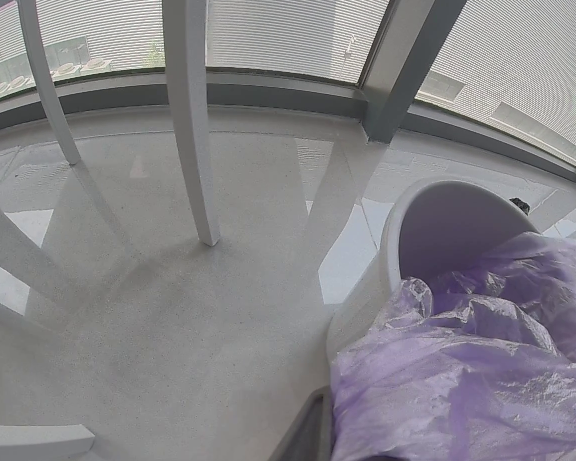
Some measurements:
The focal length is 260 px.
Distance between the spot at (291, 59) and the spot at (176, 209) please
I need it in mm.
467mm

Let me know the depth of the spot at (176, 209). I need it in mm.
427mm

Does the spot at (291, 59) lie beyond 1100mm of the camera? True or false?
false

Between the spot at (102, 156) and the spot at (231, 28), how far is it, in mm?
391mm

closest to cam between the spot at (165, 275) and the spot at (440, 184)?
the spot at (440, 184)

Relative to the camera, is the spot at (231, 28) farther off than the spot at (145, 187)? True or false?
true

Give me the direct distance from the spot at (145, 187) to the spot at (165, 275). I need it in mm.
181mm

